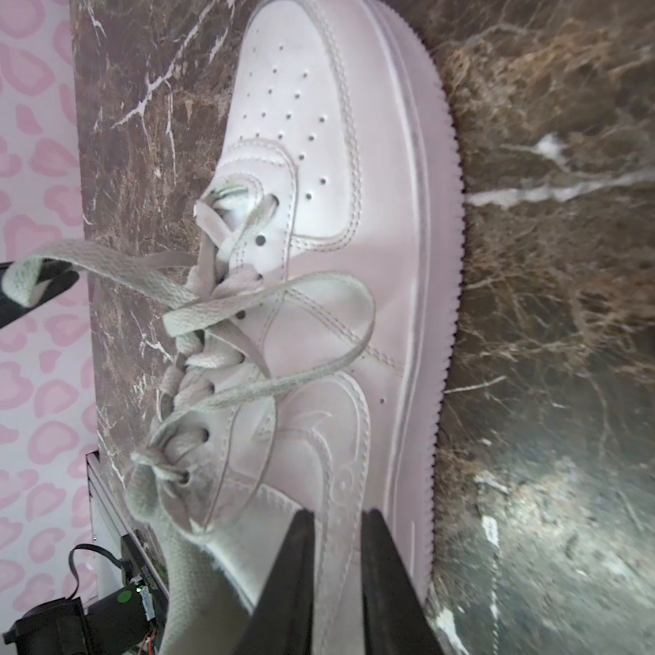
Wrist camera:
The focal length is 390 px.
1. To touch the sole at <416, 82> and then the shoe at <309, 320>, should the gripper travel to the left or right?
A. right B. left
B
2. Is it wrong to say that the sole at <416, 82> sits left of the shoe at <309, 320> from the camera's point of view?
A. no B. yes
B
